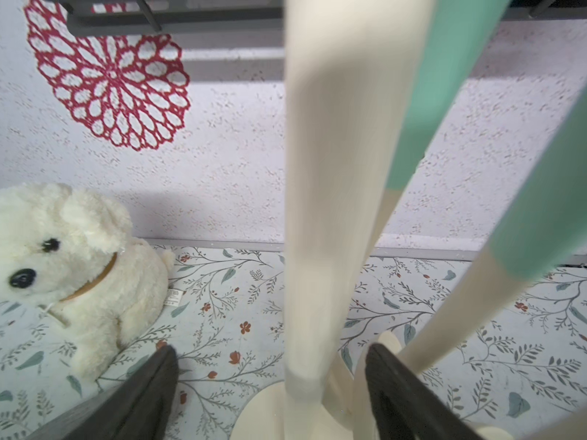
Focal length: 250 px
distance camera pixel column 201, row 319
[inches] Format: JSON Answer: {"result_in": 14.0}
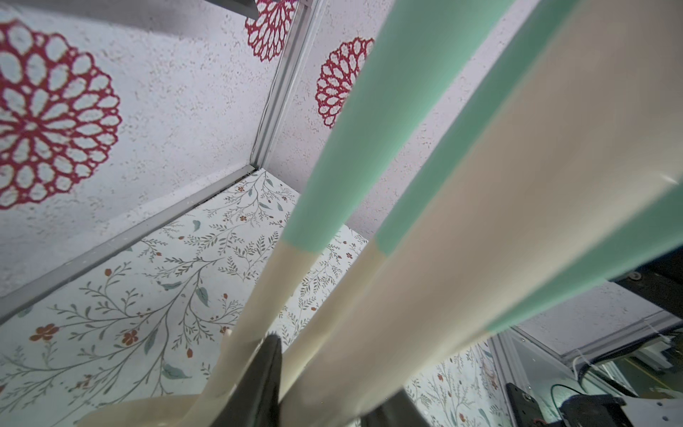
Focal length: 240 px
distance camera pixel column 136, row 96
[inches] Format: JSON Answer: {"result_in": 11.2}
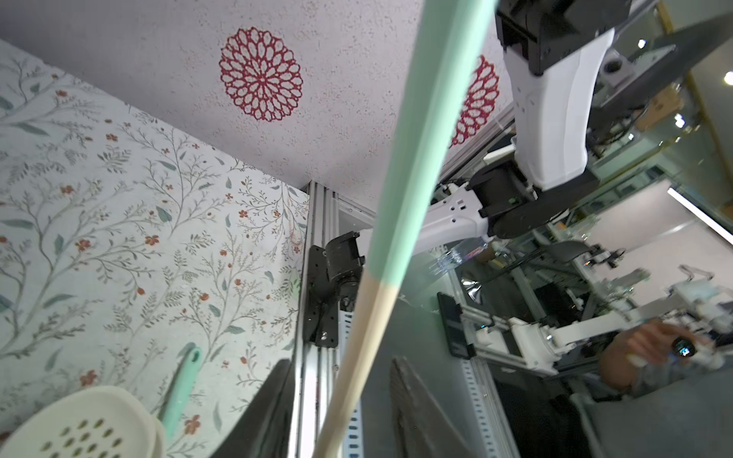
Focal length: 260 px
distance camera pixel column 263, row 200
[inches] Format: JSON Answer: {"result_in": 22.8}
